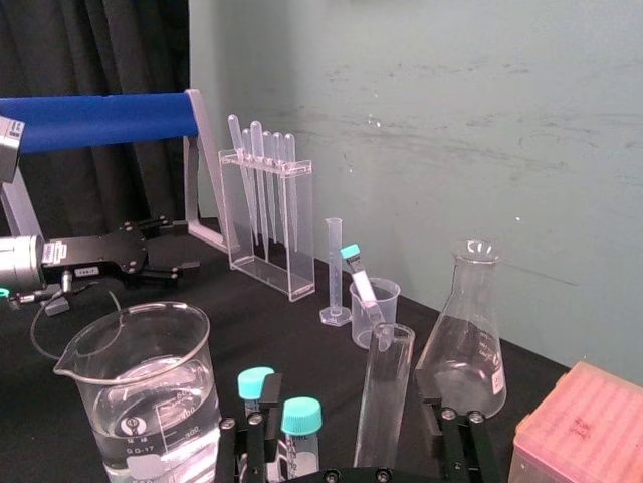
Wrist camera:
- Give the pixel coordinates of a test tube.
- (384, 396)
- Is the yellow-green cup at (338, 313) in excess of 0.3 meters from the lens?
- I can't tell, because I don't see any yellow-green cup.
